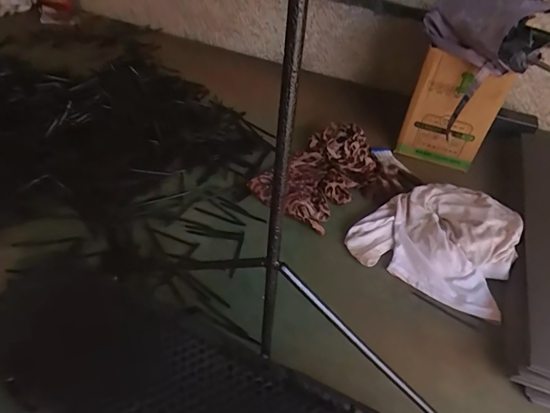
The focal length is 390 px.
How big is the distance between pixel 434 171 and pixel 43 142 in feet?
2.730

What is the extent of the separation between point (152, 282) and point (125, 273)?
0.140ft

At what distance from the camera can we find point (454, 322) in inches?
22.48

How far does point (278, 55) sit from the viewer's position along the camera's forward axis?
1161 mm

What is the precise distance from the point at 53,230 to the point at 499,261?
731 millimetres

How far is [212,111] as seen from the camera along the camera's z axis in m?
0.958

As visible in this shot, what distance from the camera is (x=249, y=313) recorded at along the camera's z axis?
55.9 centimetres

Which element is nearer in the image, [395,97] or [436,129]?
[436,129]

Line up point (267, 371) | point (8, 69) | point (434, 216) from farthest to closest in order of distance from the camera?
point (8, 69) → point (434, 216) → point (267, 371)

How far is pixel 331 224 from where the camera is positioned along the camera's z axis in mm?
711

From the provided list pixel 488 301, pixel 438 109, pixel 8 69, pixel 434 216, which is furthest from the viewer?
pixel 8 69

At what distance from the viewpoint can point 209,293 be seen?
1.887 ft

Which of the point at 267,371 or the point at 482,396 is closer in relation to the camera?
the point at 267,371

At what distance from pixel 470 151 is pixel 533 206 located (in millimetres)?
160

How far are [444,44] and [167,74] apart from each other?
26.02 inches

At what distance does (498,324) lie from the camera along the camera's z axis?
56.9 centimetres

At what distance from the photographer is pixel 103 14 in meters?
1.298

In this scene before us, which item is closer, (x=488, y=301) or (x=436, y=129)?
(x=488, y=301)

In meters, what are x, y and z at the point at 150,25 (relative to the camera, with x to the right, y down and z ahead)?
(-0.394, -0.571, 1.223)

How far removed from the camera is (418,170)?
0.866m

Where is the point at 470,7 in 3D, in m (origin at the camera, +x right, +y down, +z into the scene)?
(0.336, -0.343, 0.666)

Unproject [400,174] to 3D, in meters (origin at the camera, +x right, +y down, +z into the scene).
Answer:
(0.262, -0.068, 0.809)

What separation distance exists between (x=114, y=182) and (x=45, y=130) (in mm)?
227
